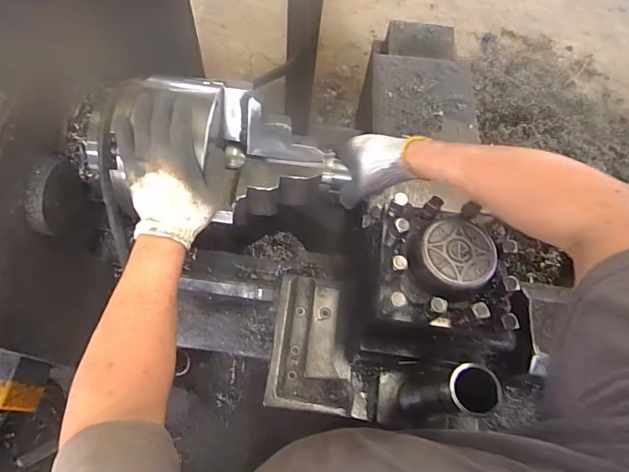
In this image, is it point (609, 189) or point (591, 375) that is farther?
point (609, 189)

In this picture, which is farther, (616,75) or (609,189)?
(616,75)

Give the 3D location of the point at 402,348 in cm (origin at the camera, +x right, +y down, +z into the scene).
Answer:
(11.4, 14.8, 55.8)

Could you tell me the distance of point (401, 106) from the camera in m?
0.747

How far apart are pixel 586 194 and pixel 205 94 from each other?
41.3cm

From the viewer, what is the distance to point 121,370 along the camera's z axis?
368 mm

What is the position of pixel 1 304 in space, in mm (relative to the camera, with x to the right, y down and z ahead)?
(-341, 75, 440)

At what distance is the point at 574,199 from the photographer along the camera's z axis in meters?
0.368

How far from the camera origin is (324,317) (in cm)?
64.7

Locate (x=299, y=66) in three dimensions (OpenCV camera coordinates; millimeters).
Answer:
(-38, -415, 1027)

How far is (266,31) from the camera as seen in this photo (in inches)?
79.67

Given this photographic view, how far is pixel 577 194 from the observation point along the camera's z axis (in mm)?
366

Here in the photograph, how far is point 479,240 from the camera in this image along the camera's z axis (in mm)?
477

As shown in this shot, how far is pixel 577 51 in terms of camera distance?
2120 mm

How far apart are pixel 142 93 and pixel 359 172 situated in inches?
11.26

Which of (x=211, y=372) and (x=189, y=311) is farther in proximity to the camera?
(x=211, y=372)

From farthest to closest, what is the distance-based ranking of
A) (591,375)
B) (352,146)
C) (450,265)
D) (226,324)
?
(226,324) → (352,146) → (450,265) → (591,375)

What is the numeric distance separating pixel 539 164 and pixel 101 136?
19.04 inches

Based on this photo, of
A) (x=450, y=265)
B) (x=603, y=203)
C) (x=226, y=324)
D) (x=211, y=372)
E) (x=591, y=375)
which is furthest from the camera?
(x=211, y=372)

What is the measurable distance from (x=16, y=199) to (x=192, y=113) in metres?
0.217

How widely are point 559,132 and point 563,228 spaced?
1476mm

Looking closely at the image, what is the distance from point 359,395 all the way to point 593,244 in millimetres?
365

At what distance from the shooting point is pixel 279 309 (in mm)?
649
